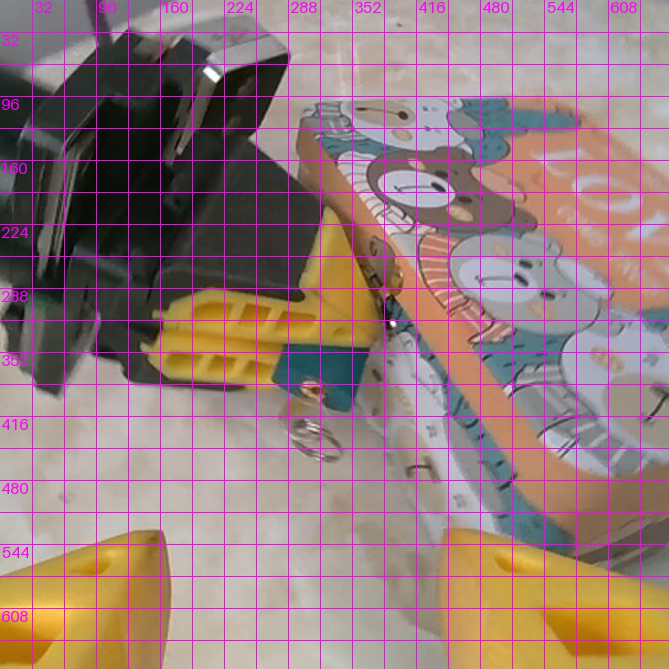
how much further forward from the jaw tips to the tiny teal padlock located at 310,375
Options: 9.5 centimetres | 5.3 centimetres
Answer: 9.5 centimetres
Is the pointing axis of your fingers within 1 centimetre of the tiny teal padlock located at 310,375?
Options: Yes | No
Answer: No
